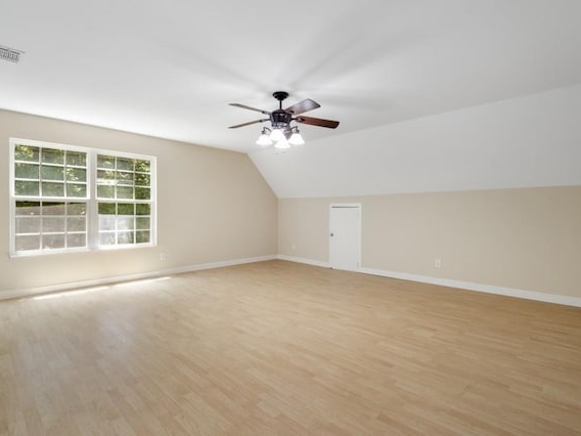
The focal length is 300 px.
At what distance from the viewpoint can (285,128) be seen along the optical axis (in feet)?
11.0

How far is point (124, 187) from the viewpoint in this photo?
5.45m

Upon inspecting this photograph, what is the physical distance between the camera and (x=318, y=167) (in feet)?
20.8

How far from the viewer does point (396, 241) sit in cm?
581

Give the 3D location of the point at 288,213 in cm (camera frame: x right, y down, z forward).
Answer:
(-4, -12, 784)

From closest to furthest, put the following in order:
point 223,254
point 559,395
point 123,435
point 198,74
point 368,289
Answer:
1. point 123,435
2. point 559,395
3. point 198,74
4. point 368,289
5. point 223,254

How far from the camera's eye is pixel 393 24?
2231 millimetres

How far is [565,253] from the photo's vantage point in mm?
4176

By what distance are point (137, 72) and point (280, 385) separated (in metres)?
3.21

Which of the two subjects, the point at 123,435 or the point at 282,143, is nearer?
the point at 123,435

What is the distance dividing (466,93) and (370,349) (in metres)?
3.09

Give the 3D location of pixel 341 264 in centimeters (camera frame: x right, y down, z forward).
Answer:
(113, 104, 666)

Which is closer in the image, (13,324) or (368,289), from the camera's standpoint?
(13,324)

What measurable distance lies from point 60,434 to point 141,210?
444 centimetres

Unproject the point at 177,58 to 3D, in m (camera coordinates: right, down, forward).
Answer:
(-1.05, -1.48, 2.77)

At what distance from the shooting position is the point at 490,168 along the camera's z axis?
14.8 ft

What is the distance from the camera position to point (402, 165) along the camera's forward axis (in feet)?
17.2

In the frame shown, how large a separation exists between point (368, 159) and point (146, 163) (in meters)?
4.21

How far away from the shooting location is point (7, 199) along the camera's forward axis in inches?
169

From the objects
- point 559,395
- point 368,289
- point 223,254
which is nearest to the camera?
point 559,395

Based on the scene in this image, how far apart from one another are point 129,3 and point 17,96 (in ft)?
9.38

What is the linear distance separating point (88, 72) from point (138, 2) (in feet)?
4.77

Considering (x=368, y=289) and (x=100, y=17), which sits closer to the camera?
(x=100, y=17)
